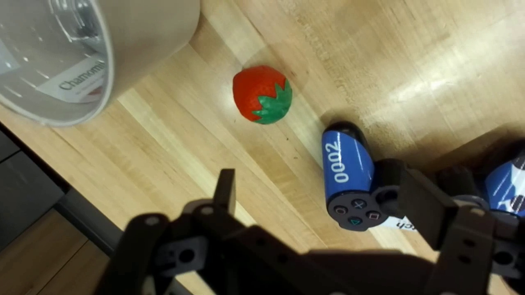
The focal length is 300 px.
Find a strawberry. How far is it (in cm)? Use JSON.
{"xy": [262, 95], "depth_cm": 21.3}
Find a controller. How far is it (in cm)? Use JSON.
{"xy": [348, 168], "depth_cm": 22.9}
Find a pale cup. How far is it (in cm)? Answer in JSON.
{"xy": [159, 32], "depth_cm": 17.4}
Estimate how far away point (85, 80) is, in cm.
19.1
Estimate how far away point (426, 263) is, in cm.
9.1
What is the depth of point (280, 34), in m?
0.23
